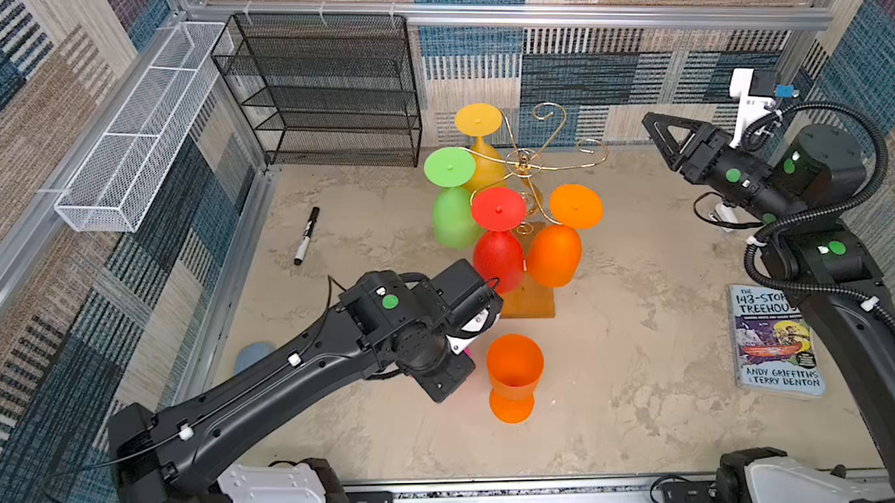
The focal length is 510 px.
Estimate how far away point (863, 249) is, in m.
0.500
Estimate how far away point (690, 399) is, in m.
0.865
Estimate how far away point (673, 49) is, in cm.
107.5
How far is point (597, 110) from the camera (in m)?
1.196
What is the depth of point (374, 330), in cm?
46.5
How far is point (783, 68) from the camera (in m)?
1.070
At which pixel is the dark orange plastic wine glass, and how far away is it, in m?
(515, 364), 0.796 m
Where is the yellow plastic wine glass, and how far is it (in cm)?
(480, 120), 80.2 cm
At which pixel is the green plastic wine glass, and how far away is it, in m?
(449, 168), 0.742 m
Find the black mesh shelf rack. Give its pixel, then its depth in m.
(289, 75), 1.091 m
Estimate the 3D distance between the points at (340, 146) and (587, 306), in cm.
70.6
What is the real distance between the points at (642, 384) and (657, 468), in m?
0.132
